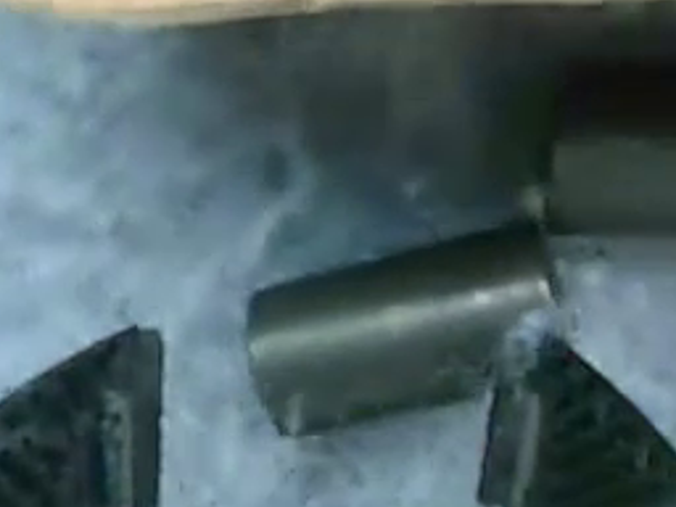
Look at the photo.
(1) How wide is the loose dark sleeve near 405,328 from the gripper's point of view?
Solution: 1.7 centimeters
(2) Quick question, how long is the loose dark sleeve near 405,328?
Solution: 3.4 centimeters
